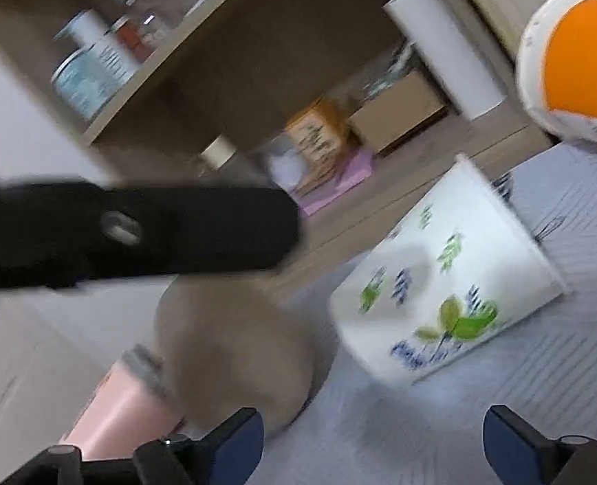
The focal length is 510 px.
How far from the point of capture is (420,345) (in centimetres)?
18.4

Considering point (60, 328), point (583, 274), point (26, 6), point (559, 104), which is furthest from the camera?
point (60, 328)

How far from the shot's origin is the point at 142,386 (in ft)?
1.038

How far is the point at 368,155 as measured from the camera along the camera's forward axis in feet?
2.330

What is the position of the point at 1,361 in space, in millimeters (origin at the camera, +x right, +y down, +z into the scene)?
(-829, 294, 1212)

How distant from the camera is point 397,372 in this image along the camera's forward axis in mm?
192

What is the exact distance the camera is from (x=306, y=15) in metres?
0.766

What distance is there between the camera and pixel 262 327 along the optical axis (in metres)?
0.237

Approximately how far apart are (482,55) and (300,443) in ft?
1.618

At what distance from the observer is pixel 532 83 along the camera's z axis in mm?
229

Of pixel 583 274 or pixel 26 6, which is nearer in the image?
pixel 583 274

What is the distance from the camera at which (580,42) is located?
19.3 cm

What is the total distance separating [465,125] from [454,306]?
48.1cm

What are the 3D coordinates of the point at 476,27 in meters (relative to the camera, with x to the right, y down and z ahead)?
(0.178, -0.232, 0.482)

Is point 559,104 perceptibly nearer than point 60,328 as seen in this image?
Yes

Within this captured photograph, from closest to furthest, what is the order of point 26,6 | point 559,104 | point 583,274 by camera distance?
point 583,274 → point 559,104 → point 26,6

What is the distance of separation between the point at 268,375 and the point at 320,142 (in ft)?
1.924

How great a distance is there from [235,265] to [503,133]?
1.638 feet

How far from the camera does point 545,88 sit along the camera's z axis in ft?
0.724

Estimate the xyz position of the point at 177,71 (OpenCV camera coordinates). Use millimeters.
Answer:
(-218, -301, 852)

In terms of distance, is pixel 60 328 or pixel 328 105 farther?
pixel 60 328

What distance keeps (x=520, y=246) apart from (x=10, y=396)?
139.2 cm

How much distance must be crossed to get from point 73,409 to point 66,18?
105.1cm
